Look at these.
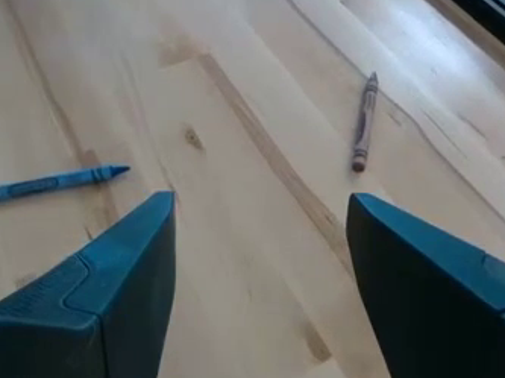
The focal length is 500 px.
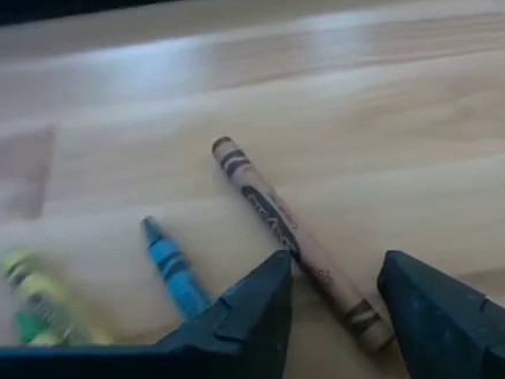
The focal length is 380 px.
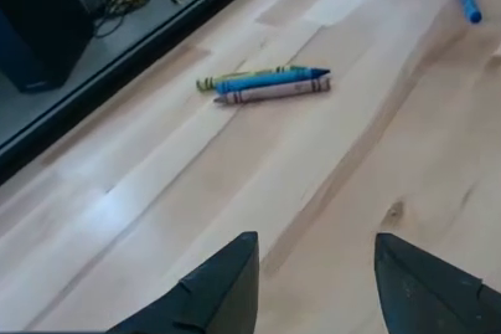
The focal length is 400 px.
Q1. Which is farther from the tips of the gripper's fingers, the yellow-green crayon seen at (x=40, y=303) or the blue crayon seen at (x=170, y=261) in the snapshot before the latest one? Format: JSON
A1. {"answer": "yellow-green crayon"}

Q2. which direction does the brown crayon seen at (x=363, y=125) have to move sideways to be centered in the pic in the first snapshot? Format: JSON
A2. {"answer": "left"}

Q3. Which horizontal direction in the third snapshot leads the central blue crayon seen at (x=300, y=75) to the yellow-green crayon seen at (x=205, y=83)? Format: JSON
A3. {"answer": "left"}

